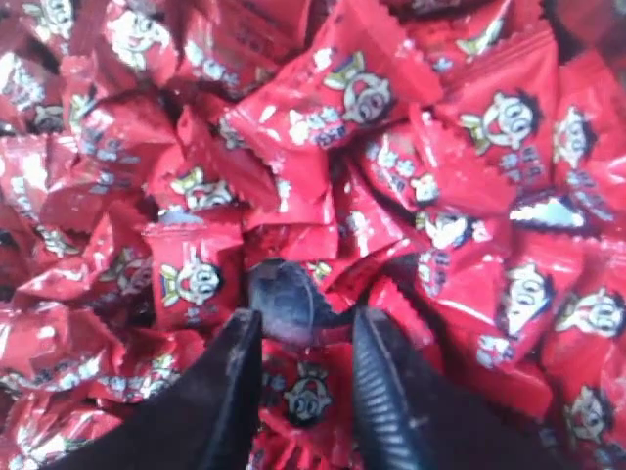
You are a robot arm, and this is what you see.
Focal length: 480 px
the spot at (395, 186) depth estimate:
0.107 meters
the spot at (561, 121) depth value:
0.102 meters
the spot at (589, 226) depth:
0.110 meters
the spot at (199, 137) depth value:
0.106 meters
